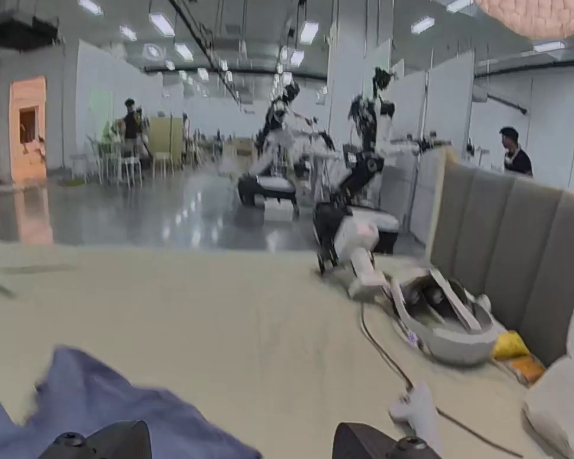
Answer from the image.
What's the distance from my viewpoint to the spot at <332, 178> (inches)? ~171.0 in
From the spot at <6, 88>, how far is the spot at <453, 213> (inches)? ~324.6 in
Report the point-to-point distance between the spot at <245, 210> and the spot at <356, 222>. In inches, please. ~122.2 in
